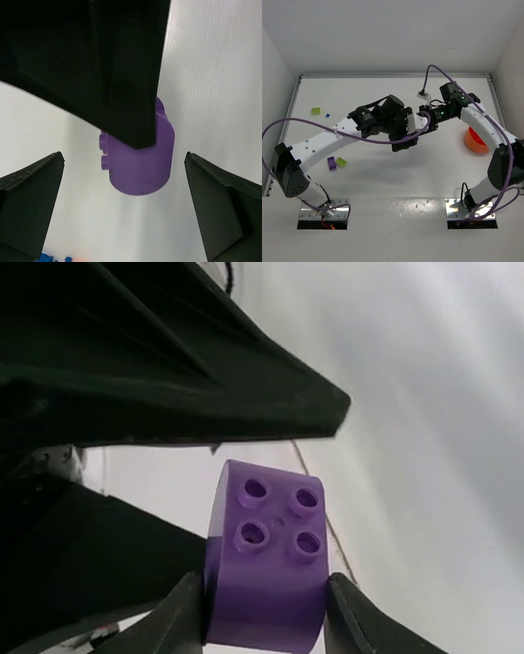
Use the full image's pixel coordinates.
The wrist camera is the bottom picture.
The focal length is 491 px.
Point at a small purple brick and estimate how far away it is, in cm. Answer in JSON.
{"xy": [266, 562], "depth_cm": 13.3}
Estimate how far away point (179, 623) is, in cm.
10.4
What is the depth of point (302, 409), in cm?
11.4
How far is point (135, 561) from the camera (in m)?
0.181
